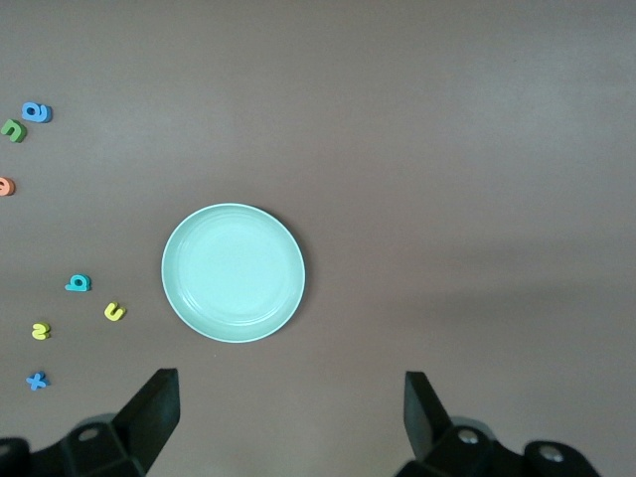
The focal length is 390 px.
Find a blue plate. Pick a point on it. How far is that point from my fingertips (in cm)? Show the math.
Where the fingertips would meet: at (295, 380), depth ≈ 16.4 cm
Blue plate: at (233, 267), depth ≈ 54.8 cm
Forward = object depth - fingertip depth = 54.8 - 16.4 = 38.4 cm
Right of the fingertips ≈ -11.4 cm
Down from the fingertips ≈ -2.0 cm
Straight-line distance = √(forward² + right² + down²) = √(38.4² + (-11.4)² + (-2.0)²) = 40.1 cm
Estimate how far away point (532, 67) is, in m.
0.49
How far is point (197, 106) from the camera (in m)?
0.51
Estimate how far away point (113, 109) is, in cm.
51.7
